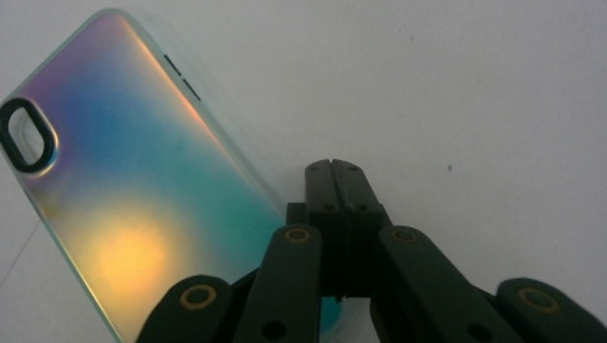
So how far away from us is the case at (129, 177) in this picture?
about 4.1 in

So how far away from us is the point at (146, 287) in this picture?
about 3.9 in

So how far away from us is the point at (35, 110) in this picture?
about 5.2 in

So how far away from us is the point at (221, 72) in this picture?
about 4.8 in

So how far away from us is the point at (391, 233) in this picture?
about 2.8 in

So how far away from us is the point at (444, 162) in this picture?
about 4.3 in

